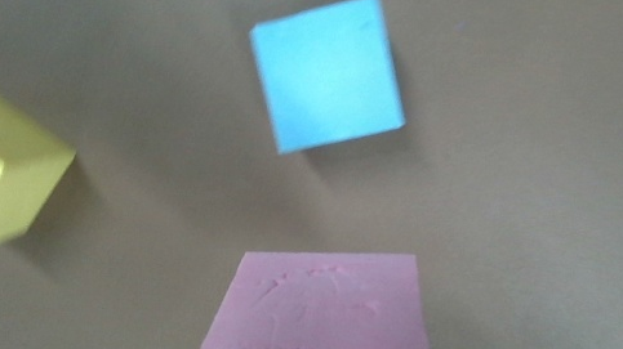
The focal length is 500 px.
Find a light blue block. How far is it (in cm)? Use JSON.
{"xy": [325, 59], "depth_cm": 23.3}
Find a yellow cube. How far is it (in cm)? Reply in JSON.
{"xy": [1, 165], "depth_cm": 24.0}
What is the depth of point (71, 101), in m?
0.294
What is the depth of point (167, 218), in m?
0.305
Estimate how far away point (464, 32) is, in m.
0.283
